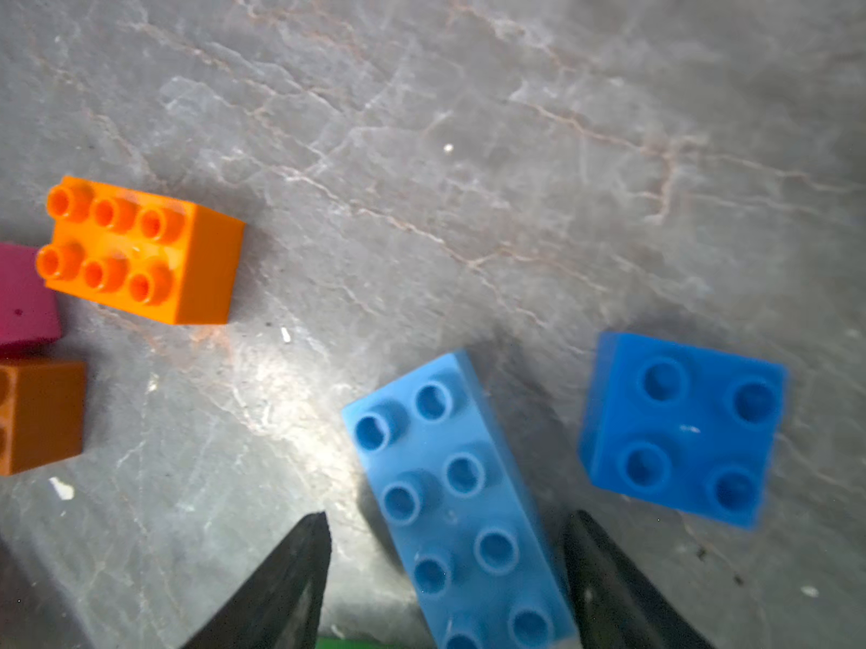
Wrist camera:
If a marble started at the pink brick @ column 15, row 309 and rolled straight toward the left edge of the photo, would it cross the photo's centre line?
no
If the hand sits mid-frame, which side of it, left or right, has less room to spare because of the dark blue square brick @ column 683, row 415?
right
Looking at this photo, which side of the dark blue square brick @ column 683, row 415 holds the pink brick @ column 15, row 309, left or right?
left
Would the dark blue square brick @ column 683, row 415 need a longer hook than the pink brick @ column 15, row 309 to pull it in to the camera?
no
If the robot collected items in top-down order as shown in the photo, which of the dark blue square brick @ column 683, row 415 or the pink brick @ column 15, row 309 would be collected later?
the dark blue square brick
